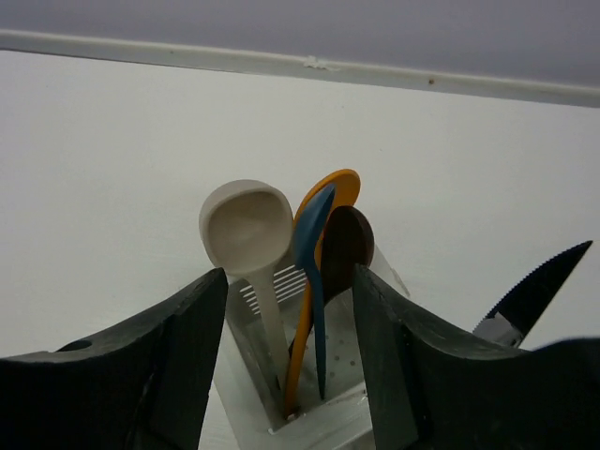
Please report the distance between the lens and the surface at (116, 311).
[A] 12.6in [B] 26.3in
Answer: A
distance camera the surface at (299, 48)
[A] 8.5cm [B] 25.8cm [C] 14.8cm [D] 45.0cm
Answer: D
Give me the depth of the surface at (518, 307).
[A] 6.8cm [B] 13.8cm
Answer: B
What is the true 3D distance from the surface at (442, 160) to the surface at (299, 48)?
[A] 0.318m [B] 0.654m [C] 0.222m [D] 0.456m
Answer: C
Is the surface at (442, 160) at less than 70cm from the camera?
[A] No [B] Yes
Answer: B
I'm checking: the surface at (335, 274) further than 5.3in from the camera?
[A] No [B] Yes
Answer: B
